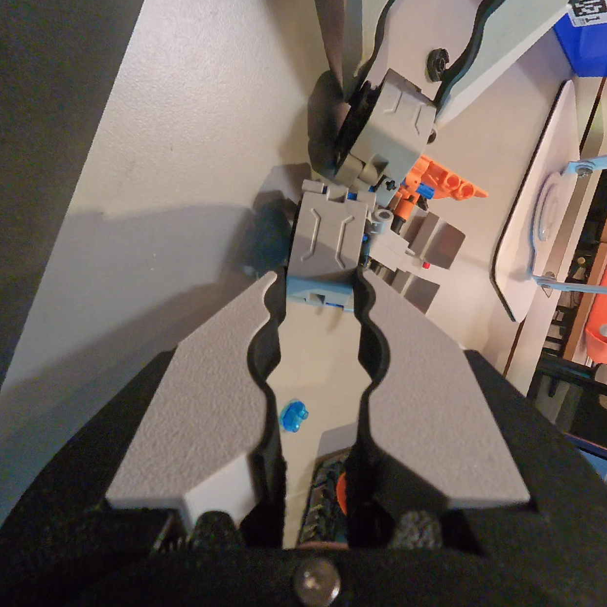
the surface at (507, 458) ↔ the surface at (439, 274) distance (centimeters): 23.5
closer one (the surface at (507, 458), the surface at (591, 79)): surface at (507, 458)
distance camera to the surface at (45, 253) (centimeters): 10.0
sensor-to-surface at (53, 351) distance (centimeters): 11.8
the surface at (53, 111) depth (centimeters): 9.2
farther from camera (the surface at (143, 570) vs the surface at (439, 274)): surface at (439, 274)
